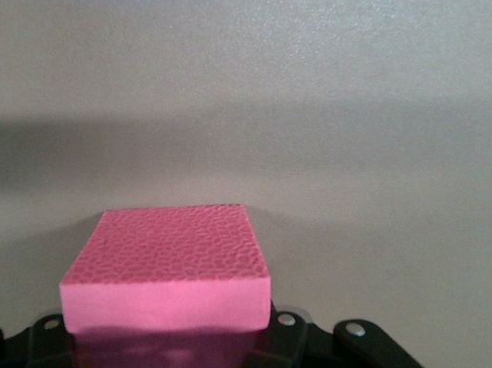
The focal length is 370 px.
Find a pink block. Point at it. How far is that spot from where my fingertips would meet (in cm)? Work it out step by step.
Where the fingertips would meet: pixel (177, 282), depth ≈ 16.4 cm
Pink block: pixel (158, 270), depth ≈ 11.0 cm
Ahead = object depth − fingertip depth = 11.0 − 16.4 = -5.4 cm
Right of the fingertips ≈ -0.2 cm
Down from the fingertips ≈ -2.3 cm
Distance = √(ahead² + right² + down²) = √((-5.4)² + (-0.2)² + (-2.3)²) = 5.9 cm
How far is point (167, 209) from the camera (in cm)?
15.7
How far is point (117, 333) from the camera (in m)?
0.11
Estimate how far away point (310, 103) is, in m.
0.15
